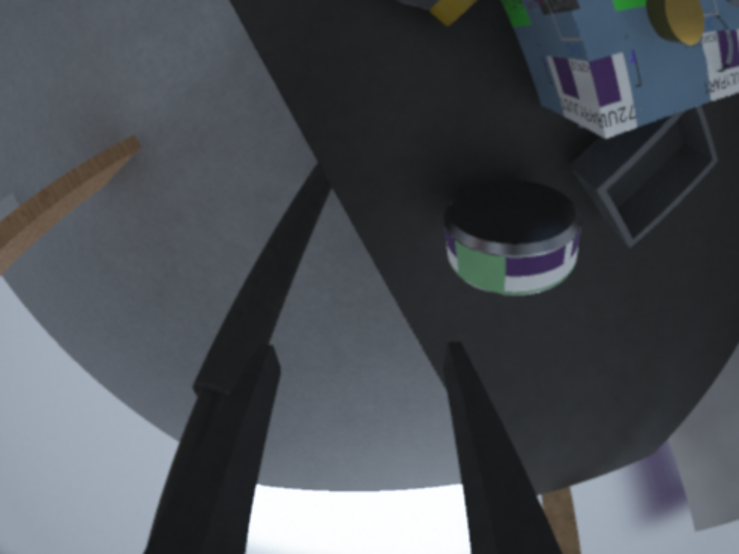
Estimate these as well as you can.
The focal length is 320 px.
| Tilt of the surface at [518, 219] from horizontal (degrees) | 90 |
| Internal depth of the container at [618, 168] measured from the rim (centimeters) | 3.6 |
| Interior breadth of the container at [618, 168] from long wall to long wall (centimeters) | 5.5 |
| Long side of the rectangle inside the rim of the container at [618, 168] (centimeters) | 9.7 |
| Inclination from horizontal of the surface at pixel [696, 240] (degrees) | 0 |
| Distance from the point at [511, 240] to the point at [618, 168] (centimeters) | 9.5 |
